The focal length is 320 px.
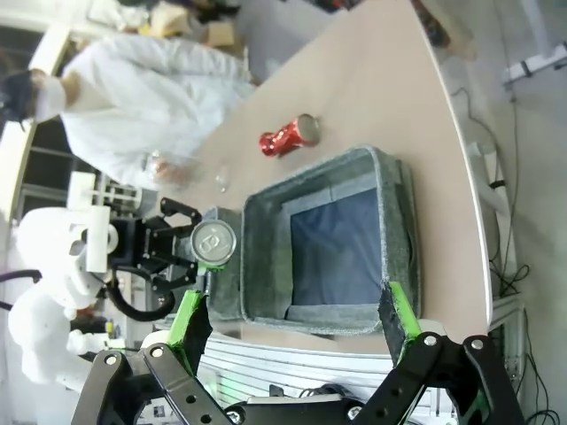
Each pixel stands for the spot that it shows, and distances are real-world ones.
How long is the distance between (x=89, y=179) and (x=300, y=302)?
17.069 feet

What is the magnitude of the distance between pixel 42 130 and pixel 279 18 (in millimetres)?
4683

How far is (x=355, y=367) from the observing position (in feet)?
1.907

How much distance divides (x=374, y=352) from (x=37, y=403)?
4.491m

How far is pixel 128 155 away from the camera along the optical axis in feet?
3.256

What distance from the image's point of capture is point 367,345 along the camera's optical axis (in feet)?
1.361

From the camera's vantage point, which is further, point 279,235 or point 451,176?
point 279,235

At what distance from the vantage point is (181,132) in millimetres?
1040

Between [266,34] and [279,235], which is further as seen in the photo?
[266,34]

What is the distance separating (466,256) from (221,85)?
0.988 meters

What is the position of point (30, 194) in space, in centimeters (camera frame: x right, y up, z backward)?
(-431.3, 41.6, -427.8)

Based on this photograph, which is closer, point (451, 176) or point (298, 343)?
point (451, 176)

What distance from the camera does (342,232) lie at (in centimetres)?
48.2

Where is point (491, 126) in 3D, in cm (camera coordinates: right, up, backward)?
(82.6, 36.9, -106.5)

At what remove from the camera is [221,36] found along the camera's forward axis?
287.5 centimetres

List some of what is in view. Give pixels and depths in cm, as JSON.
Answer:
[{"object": "basket", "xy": [403, 230], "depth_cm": 37.0}]

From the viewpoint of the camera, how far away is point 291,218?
57.4 centimetres

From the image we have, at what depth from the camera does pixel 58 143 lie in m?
4.612
